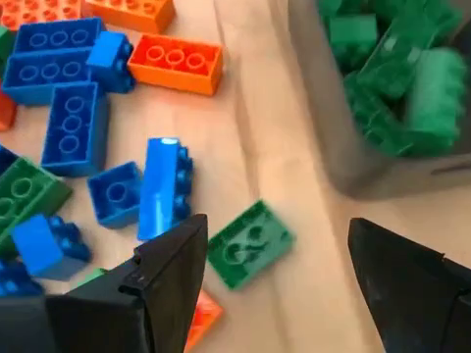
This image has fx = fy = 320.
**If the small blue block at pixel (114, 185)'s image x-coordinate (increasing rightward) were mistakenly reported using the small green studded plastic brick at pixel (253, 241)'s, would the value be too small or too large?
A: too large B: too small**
A

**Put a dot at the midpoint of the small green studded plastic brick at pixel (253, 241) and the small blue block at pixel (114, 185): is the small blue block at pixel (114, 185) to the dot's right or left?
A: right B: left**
B

